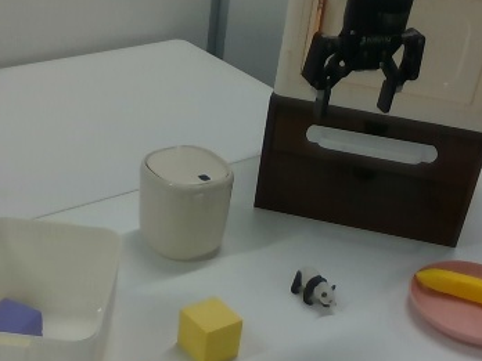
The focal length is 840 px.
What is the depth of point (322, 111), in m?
1.05
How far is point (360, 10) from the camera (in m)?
0.97
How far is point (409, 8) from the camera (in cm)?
97.5
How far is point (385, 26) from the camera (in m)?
0.97
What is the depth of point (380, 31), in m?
0.97
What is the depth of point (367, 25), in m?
0.97
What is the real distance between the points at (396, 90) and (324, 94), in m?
0.10
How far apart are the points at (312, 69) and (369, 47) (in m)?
0.07
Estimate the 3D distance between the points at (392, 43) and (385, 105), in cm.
9.0
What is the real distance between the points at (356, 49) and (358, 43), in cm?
0.7
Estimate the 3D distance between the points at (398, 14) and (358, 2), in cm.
4.8
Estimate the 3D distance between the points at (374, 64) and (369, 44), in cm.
3.0
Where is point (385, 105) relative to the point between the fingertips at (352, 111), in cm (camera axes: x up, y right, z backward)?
0.8, 4.4, -0.5
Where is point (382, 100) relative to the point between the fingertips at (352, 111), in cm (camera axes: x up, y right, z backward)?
1.6, 4.1, -1.0
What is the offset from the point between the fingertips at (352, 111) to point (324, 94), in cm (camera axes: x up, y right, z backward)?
1.4, -4.1, 3.8
